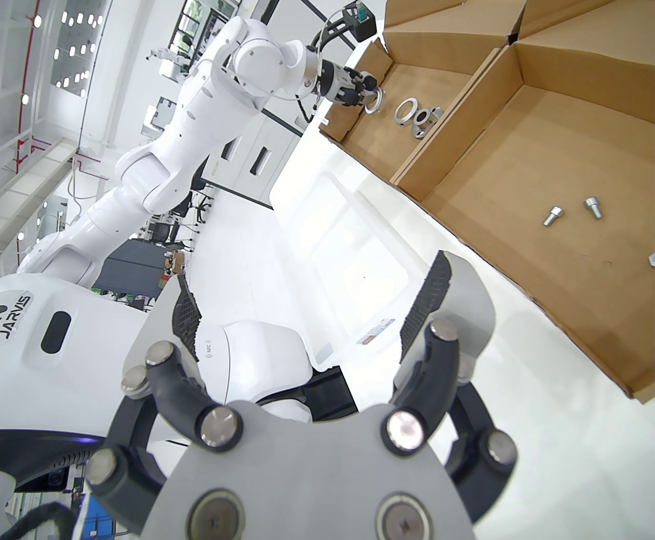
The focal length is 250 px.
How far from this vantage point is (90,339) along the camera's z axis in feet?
1.17

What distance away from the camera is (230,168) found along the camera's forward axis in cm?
100.4

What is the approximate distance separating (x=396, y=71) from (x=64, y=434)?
2.770 feet

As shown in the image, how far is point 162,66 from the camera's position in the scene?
507.0 centimetres

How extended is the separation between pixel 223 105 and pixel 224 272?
3.45 metres

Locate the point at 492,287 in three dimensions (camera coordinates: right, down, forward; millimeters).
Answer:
(215, 32, 279)

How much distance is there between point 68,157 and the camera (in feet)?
17.15

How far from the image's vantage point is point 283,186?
0.85 metres

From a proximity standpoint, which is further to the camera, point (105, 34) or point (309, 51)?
point (105, 34)

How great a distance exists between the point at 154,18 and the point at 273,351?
714.3 centimetres

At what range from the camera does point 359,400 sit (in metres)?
0.38

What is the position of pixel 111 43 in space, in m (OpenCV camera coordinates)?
(-4.027, -4.418, 4.597)

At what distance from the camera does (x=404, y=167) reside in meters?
0.34

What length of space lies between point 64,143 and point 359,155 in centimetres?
776.5

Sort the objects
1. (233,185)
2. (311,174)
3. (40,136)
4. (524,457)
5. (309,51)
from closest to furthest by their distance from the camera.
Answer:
(524,457) < (309,51) < (311,174) < (233,185) < (40,136)

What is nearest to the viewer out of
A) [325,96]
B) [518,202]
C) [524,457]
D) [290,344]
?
[524,457]

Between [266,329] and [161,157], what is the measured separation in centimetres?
40.1

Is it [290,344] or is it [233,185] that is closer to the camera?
[290,344]

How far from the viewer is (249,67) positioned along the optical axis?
35.3cm

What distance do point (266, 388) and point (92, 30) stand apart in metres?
7.49

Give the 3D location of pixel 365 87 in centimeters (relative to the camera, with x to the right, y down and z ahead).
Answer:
(10.5, -34.2, 46.8)

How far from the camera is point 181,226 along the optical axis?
15.758ft

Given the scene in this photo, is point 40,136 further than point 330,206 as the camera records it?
Yes
